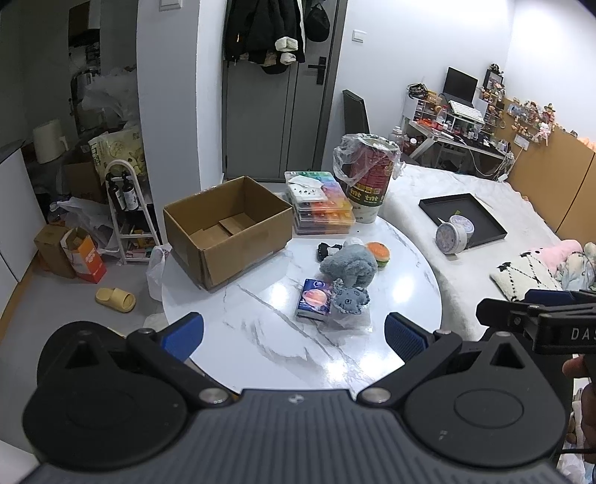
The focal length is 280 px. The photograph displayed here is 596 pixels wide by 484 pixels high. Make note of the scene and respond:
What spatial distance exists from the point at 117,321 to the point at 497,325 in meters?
1.405

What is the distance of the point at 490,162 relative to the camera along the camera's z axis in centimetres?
189.0

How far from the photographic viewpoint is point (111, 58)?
1188 mm

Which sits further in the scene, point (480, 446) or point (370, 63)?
point (370, 63)

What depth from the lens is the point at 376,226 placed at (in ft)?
2.232

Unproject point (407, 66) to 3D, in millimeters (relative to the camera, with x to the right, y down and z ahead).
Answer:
(852, -1385, 1644)

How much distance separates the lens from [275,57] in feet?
4.679

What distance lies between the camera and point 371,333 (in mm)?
441

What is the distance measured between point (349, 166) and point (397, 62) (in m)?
1.702

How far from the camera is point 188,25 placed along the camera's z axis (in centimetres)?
70.2

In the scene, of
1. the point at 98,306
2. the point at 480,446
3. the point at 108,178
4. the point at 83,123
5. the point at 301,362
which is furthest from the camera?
the point at 83,123

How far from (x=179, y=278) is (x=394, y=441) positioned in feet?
1.631

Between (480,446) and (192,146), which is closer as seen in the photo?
(480,446)

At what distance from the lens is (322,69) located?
165.2 centimetres

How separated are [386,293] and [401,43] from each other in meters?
1.989

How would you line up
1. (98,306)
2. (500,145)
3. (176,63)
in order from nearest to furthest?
(176,63), (98,306), (500,145)

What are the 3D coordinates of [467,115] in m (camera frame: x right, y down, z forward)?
(1.366, -1.058, 1.694)

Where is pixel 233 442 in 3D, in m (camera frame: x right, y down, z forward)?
(-0.012, 0.038, 0.044)

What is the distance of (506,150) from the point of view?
1713mm

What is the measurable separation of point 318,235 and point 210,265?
279mm

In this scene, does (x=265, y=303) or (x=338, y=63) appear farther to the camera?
(x=338, y=63)

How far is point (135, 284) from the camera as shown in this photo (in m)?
1.277

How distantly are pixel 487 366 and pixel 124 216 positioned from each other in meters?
1.473
